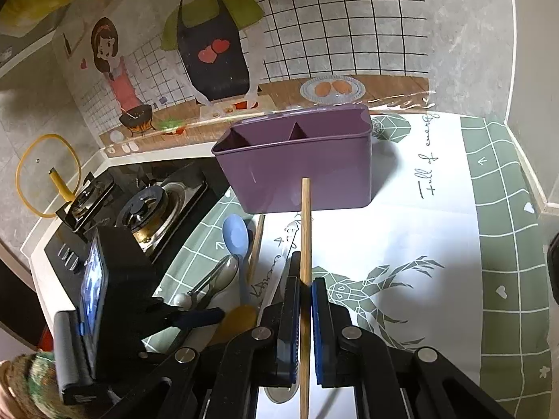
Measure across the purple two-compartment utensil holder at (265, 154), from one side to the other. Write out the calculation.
Physical size ≈ 13.5 cm
Opposite edges: (290, 111), (296, 211)
Size in the image = sqrt((296 - 290)^2 + (211 - 111)^2) = 100 px
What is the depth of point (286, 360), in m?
0.069
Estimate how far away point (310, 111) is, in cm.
30.0
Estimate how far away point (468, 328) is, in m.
0.179
